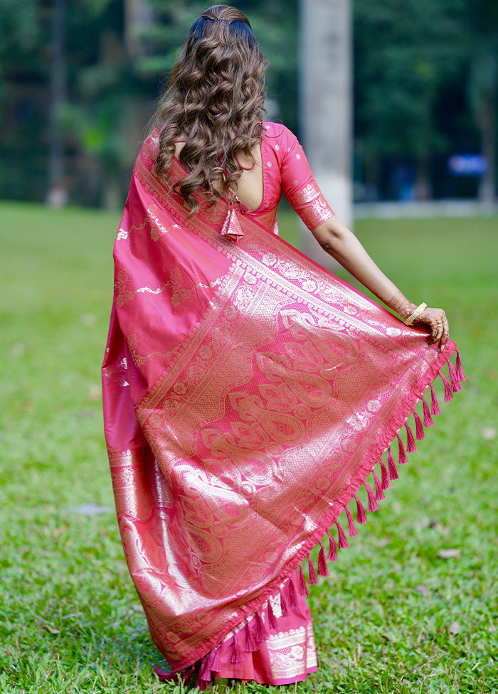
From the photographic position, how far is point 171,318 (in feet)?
6.96

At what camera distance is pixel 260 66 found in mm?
2111

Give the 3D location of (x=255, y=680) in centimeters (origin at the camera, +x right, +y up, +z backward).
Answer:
(2, -97, -226)

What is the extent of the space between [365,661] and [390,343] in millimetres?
1040

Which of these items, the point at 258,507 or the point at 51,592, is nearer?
the point at 258,507

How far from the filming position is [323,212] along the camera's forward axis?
219 cm

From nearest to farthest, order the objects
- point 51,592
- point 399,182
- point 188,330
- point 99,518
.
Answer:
point 188,330 → point 51,592 → point 99,518 → point 399,182

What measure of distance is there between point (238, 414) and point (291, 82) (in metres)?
26.8

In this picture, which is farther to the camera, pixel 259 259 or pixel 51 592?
pixel 51 592

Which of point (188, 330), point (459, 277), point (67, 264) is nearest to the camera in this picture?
point (188, 330)

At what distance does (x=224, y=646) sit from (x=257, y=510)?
415mm

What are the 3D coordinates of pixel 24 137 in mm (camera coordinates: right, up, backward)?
(-9184, 8573, -31781)

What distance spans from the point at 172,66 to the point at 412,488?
2.50 m

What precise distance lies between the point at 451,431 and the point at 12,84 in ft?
105

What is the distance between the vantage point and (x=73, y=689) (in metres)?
2.25

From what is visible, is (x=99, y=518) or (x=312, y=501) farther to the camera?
(x=99, y=518)

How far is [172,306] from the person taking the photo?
6.98 feet

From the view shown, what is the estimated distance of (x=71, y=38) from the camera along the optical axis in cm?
3000

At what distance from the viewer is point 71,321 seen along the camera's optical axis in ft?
26.3

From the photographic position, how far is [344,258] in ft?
7.29

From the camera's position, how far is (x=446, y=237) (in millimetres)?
17719

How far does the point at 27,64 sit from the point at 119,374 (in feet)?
103

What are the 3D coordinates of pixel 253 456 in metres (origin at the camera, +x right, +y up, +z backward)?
(0.01, -0.30, -2.15)
